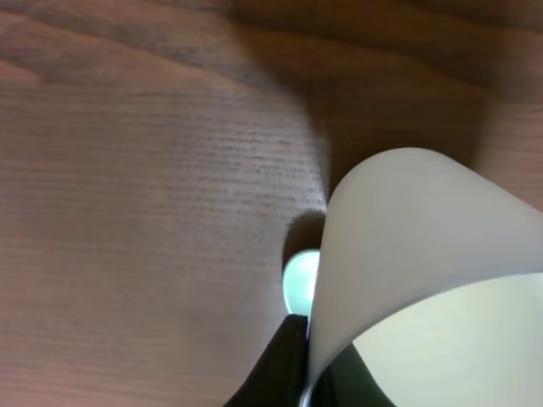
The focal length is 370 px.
The camera sees the spot at pixel 143,388 at a depth of 8.4in.
In camera coordinates, the spot at pixel 52,276 has a depth of 7.0in.
Seen from the camera, the spot at pixel 408,37 lies at a depth of 4.6in.
Measured point to point, the spot at pixel 415,95 and the spot at pixel 408,37 are 0.8in apart.
